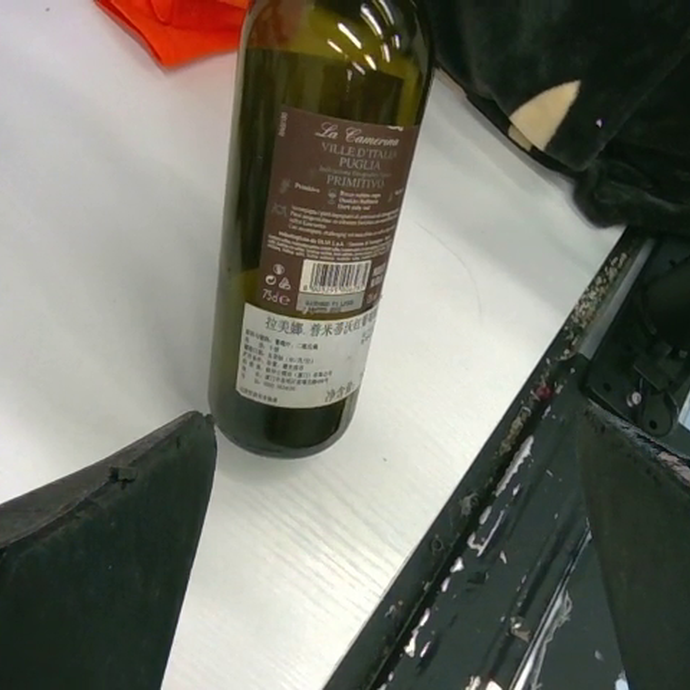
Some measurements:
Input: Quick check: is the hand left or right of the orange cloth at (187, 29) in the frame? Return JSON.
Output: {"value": "right"}
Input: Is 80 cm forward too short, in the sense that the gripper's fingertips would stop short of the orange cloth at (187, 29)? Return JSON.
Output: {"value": false}
